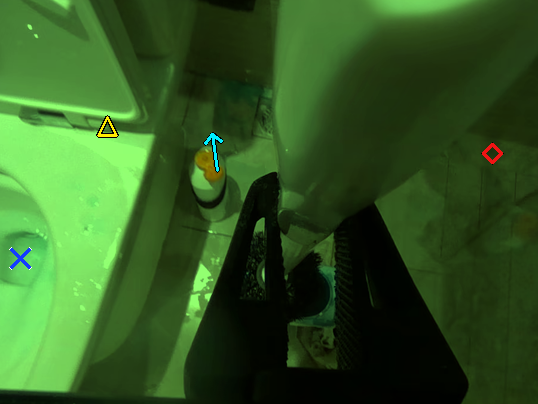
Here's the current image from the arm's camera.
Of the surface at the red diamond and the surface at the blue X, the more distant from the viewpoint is the surface at the red diamond.
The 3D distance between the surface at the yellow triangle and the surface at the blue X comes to 31.3 cm.
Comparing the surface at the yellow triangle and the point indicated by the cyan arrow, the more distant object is the point indicated by the cyan arrow.
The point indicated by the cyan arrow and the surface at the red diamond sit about 66.7 cm from each other.
